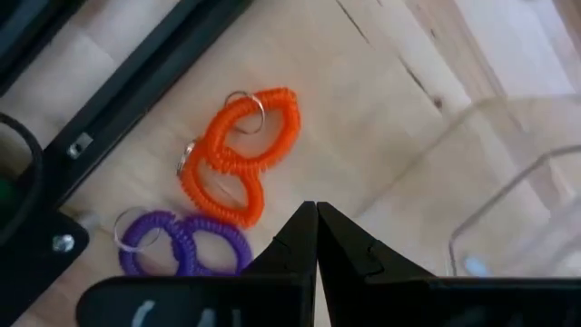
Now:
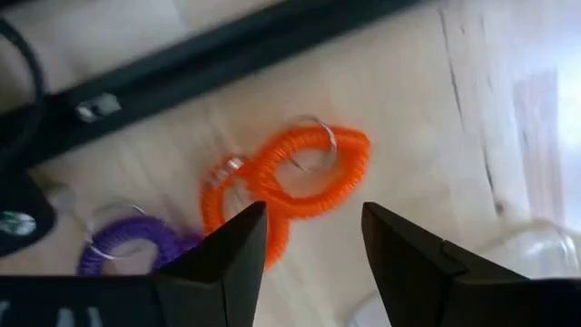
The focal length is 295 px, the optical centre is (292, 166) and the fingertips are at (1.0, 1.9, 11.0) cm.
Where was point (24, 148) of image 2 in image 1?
[45, 192]
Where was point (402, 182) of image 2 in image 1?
[339, 111]
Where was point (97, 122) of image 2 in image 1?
[81, 156]
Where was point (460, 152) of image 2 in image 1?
[379, 68]
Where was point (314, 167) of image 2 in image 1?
[259, 128]
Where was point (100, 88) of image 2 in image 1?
[74, 131]
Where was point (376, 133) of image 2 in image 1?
[297, 83]
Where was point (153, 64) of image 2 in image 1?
[102, 99]
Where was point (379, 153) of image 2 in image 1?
[306, 97]
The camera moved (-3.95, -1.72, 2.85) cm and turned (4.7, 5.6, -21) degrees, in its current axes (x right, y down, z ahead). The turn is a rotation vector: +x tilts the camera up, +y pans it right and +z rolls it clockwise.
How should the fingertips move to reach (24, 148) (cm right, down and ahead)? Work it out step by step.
Match in image 1: (45, 192)
Lens distortion: small
Corrected for the turn = (45, 192) rotated by (-4.7, -5.6, 21) degrees = (-4, 115)
Disparity in y = 115 - 148 = -33 px
Pixels from centre = 115 - 166 = -51 px
Depth = (focal length * move down - pixels from centre * move ahead) / disparity = (295 * (-1.72) - (-51) * 2.85) / (-33) = (-507.4 - (-145.35)) / (-33) = -362.05 / (-33) = 11.0 cm
Right of the camera = (x - centre x) * depth / focal length = (24 - 292) * 11.0 / 295 = -10.0 cm
Down from the camera = (y - centre y) * depth / focal length = (148 - 166) * 11.0 / 295 = -0.7 cm
From the fingertips = (right, down, depth) - fingertips = (-10.0, -0.7, 11.0) - (1.0, 1.9, 11.0) = (-11.0, -2.6, 0.0) cm
Between the fingers? no
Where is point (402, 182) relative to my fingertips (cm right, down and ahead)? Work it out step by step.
Match in image 1: (339, 111)
Lens distortion: small
Corrected for the turn = (339, 111) rotated by (-4.7, -5.6, 21) degrees = (322, 151)
Disparity in x = 322 - 402 = -80 px
Pixels from centre = 322 - 292 = 30 px
Depth = (focal length * move right - pixels from centre * move ahead) / disparity = (295 * (-3.95) - 30 * 2.85) / (-80) = (-1165.25 - 85.5) / (-80) = -1250.75 / (-80) = 15.6 cm
Right of the camera = (x - centre x) * depth / focal length = (402 - 292) * 15.6 / 295 = 5.8 cm
Down from the camera = (y - centre y) * depth / focal length = (182 - 166) * 15.6 / 295 = 0.8 cm
From the fingertips = (right, down, depth) - fingertips = (5.8, 0.8, 15.6) - (1.0, 1.9, 11.0) = (4.8, -1.1, 4.6) cm
Between the fingers? no
